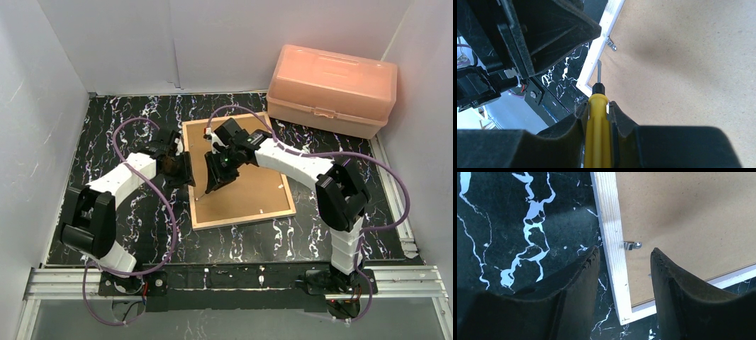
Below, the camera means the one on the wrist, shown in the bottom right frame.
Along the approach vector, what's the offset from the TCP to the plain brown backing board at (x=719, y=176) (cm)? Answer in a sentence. Projected onto the approach axis, the distance from the fingertips to the plain brown backing board at (x=719, y=176) comes to 7.7 cm.
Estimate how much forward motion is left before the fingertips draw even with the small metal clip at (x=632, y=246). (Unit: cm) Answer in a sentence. The approach depth from the fingertips to the small metal clip at (x=632, y=246) is about 3.0 cm.
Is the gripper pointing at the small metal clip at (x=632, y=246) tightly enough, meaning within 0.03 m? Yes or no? No
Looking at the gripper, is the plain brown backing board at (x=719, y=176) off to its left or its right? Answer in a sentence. To line up with the plain brown backing board at (x=719, y=176), the gripper must shift right.
